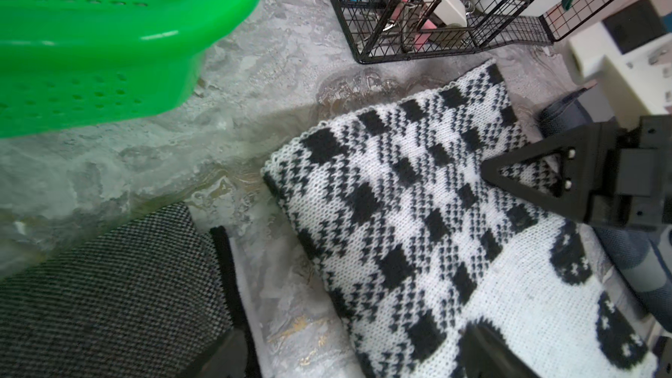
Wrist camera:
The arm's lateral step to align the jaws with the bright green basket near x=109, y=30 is 0.07 metres left.
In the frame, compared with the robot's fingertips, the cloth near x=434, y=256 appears higher.
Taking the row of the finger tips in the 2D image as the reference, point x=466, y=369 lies below it.
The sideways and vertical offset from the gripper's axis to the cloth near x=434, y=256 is 0.06 metres right and 0.03 metres down.
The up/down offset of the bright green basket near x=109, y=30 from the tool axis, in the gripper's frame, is 0.09 metres up.
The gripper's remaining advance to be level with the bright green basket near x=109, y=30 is 0.02 metres.
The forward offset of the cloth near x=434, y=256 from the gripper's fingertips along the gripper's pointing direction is 0.08 metres.
